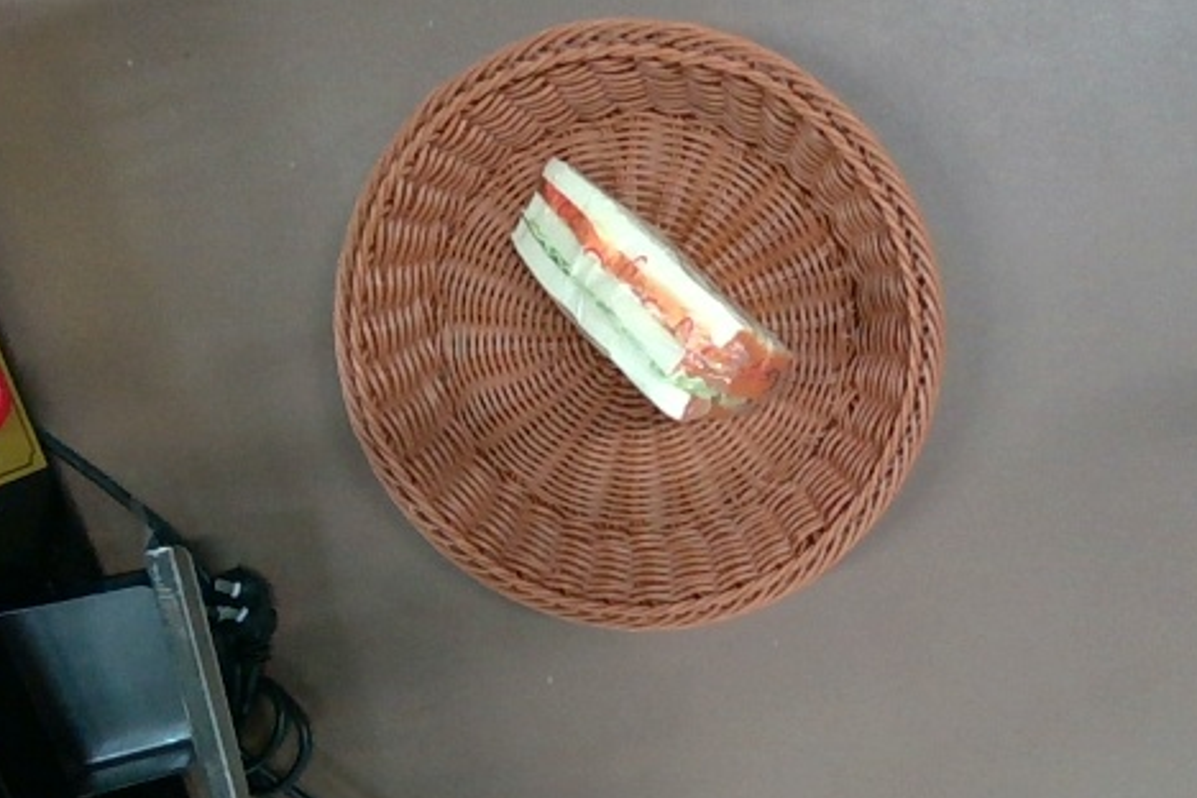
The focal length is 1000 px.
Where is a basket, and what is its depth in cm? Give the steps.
Pixel: (433, 469)
Edge pixels: (501, 51), (776, 600)
Size in pixels = sqrt((776 - 501)^2 + (600 - 51)^2) = 614 px
True size: about 29.2 cm
Distance = focal length * true size / size in pixels = 1000 * 29.2 / 614 = 47.6 cm
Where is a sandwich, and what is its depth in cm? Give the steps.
Pixel: (643, 287)
Edge pixels: (596, 347), (679, 253)
Size in pixels = sqrt((679 - 596)^2 + (347 - 253)^2) = 125 px
True size: about 5.4 cm
Distance = focal length * true size / size in pixels = 1000 * 5.4 / 125 = 43.2 cm
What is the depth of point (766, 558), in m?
0.509
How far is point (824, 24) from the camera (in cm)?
48.5
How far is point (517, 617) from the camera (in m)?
0.574
